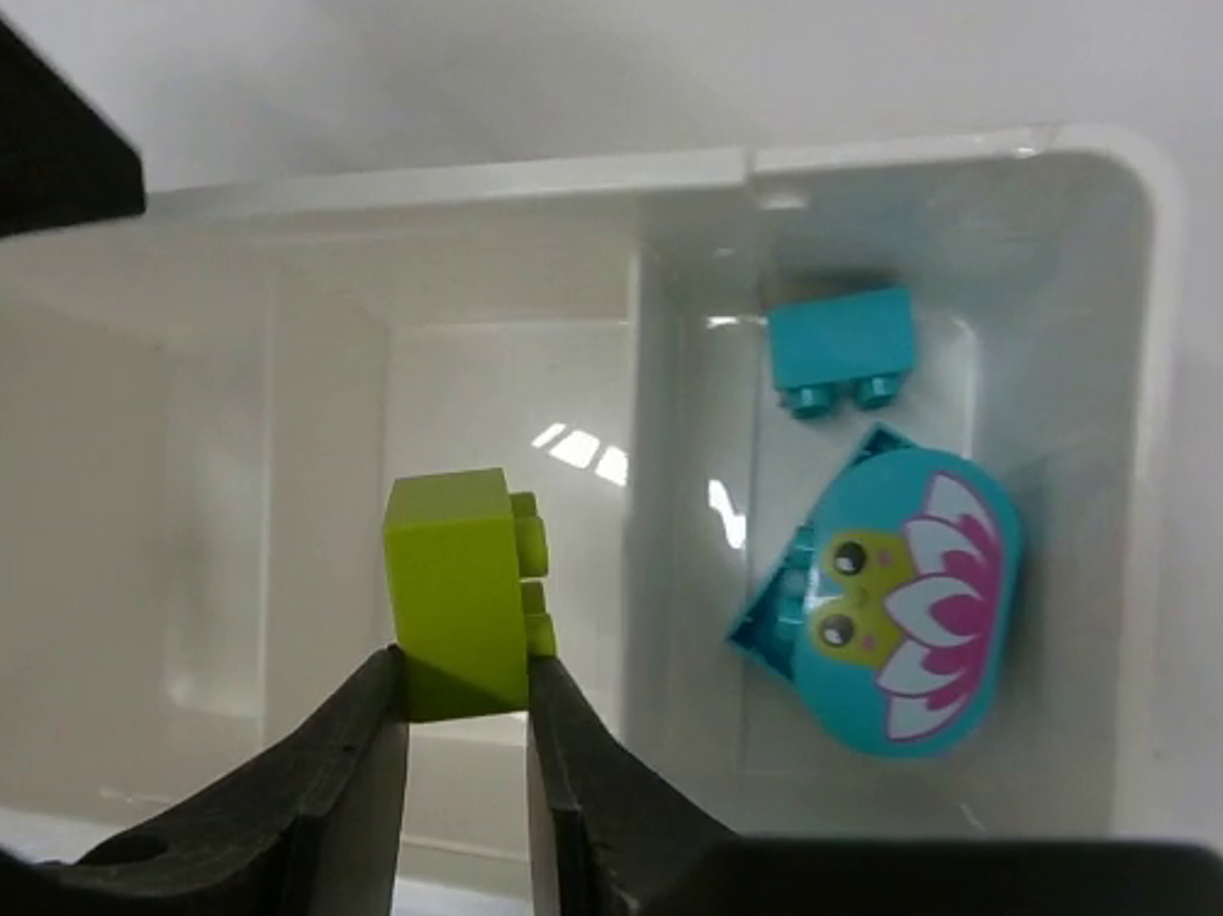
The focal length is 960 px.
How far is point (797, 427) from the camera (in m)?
0.248
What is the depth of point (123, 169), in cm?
17.7
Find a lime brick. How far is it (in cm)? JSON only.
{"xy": [459, 583], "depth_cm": 14.0}
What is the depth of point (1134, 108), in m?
0.226
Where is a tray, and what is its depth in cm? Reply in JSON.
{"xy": [434, 193], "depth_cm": 18.2}
